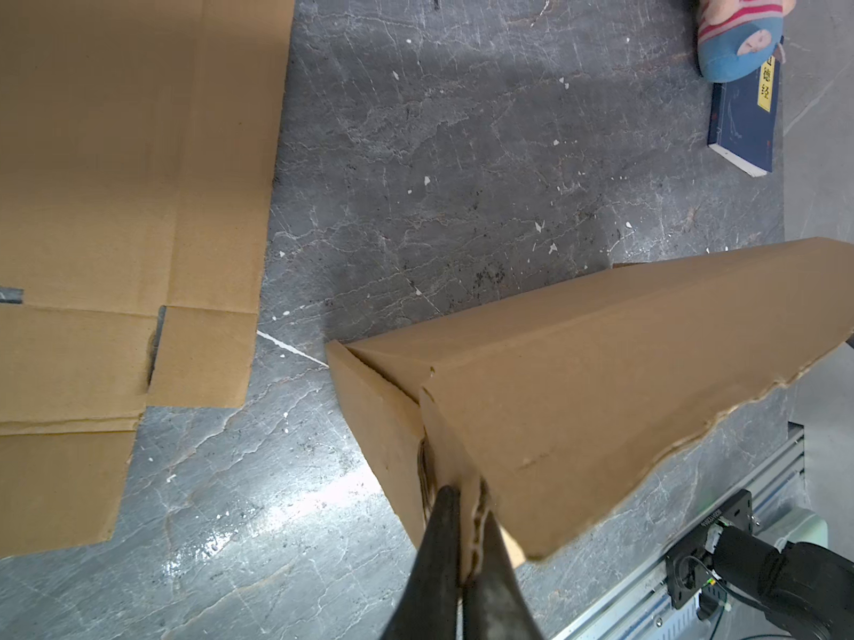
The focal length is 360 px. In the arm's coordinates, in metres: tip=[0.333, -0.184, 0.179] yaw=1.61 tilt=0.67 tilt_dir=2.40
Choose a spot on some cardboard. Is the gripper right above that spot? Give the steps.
Cardboard: pixel (115, 108)
Going straight down, the gripper lands at: (341, 388)
Gap right in the picture ~ -0.107 m
Gap up in the picture ~ 0.144 m
Picture right, in the arm's axes = (cos(yaw), sin(yaw)) = (cos(1.61), sin(1.61)) = (-0.039, 0.999)
Picture up, in the arm's axes = (-sin(yaw), cos(yaw)) = (-0.999, -0.039)
Move = gap right * picture right + gap up * picture up = -0.107 * (-0.039, 0.999) + 0.144 * (-0.999, -0.039) = (-0.140, -0.113) m
Target = tip + move = (0.333, -0.184) + (-0.140, -0.113) = (0.193, -0.297) m
Length of the move = sqrt((-0.140)**2 + (-0.113)**2) = 0.180 m
Lined up (within 0.02 m)? 0.180 >= 0.02, so no
